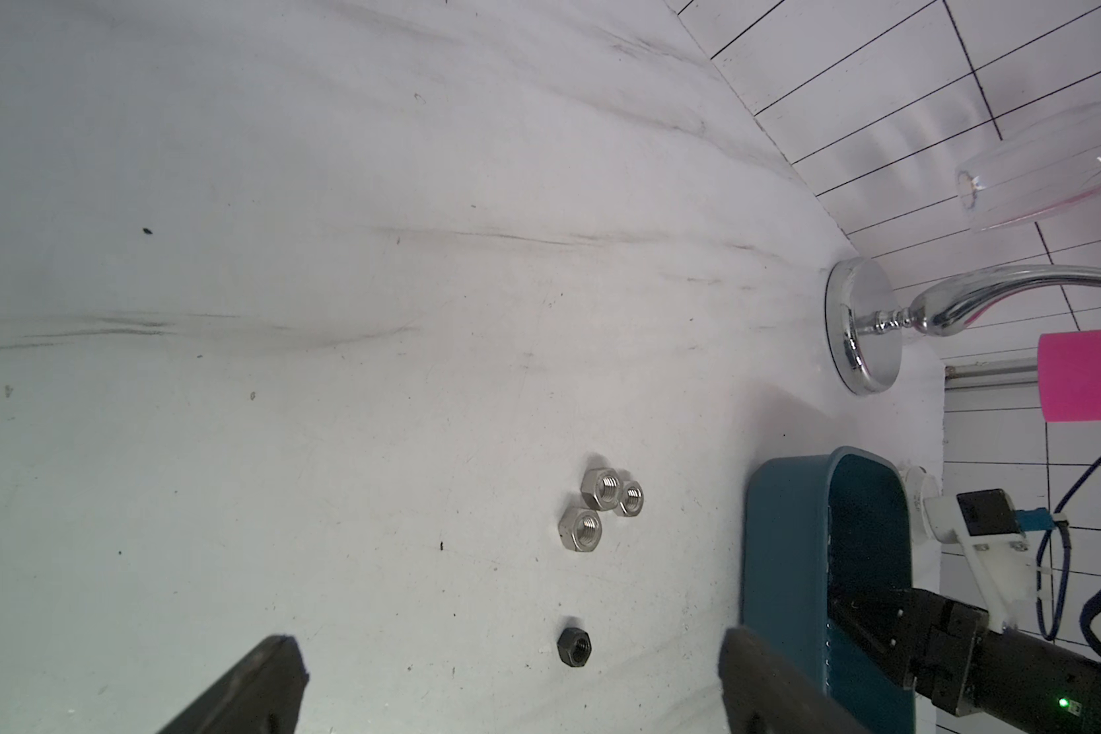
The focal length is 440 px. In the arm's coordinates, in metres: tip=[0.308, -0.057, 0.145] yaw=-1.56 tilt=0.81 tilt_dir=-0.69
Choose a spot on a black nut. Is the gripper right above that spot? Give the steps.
Black nut: pixel (574, 639)
Going straight down, the gripper lands at: (331, 544)
Offset right in the picture ≈ 0.139 m
Offset up in the picture ≈ -0.064 m
Picture right, in the arm's axes = (cos(yaw), sin(yaw)) = (cos(-1.56), sin(-1.56)) = (0.011, -1.000)
Picture up, in the arm's axes = (-sin(yaw), cos(yaw)) = (1.000, 0.011)
Move = offset right * picture right + offset up * picture up = 0.139 * (0.011, -1.000) + (-0.064) * (1.000, 0.011) = (-0.062, -0.140) m
New position = tip + move = (0.308, -0.057) + (-0.062, -0.140) = (0.246, -0.197) m
Distance to move = sqrt((-0.062)^2 + (-0.140)^2) = 0.153 m
Lined up (within 0.02 m)? 0.153 >= 0.02, so no
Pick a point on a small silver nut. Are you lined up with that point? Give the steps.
Small silver nut: pixel (578, 526)
Going straight down, the gripper lands at: (331, 544)
Offset right in the picture ≈ 0.146 m
Offset up in the picture ≈ -0.004 m
Picture right, in the arm's axes = (cos(yaw), sin(yaw)) = (cos(-1.56), sin(-1.56)) = (0.011, -1.000)
Picture up, in the arm's axes = (-sin(yaw), cos(yaw)) = (1.000, 0.011)
Move = offset right * picture right + offset up * picture up = 0.146 * (0.011, -1.000) + (-0.004) * (1.000, 0.011) = (-0.002, -0.146) m
New position = tip + move = (0.308, -0.057) + (-0.002, -0.146) = (0.306, -0.203) m
Distance to move = sqrt((-0.002)^2 + (-0.146)^2) = 0.146 m
Lined up (within 0.02 m)? 0.146 >= 0.02, so no
